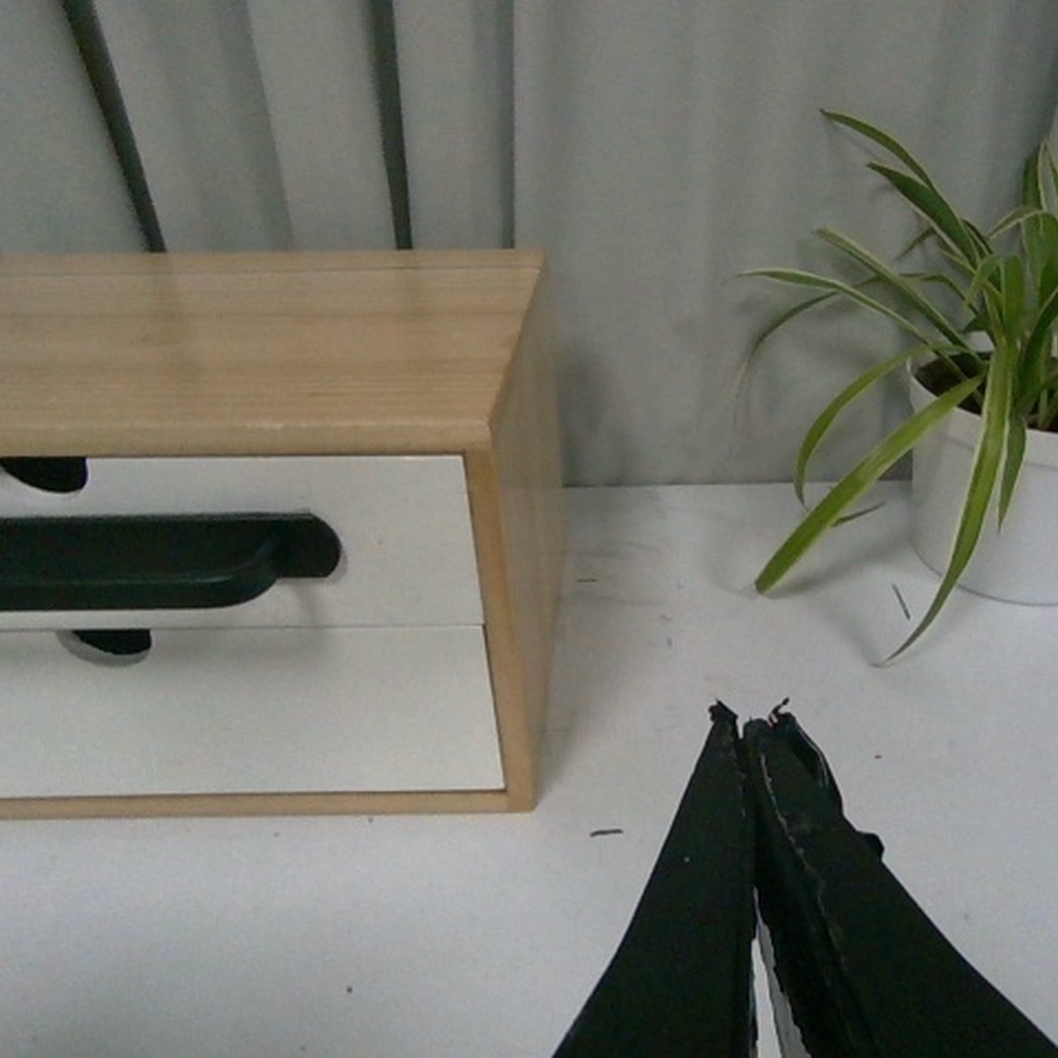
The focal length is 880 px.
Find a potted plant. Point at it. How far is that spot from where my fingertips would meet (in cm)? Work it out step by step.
Where the fingertips would meet: at (704, 736), depth ≈ 10.0 cm
Potted plant: at (1010, 441), depth ≈ 48.6 cm
Forward = object depth - fingertip depth = 48.6 - 10.0 = 38.6 cm
Right of the fingertips ≈ 20.1 cm
Down from the fingertips ≈ -7.7 cm
Total distance = √(forward² + right² + down²) = √(38.6² + 20.1² + (-7.7)²) = 44.2 cm
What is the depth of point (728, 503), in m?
0.693
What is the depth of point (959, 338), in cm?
58.6
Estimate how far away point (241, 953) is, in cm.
37.2
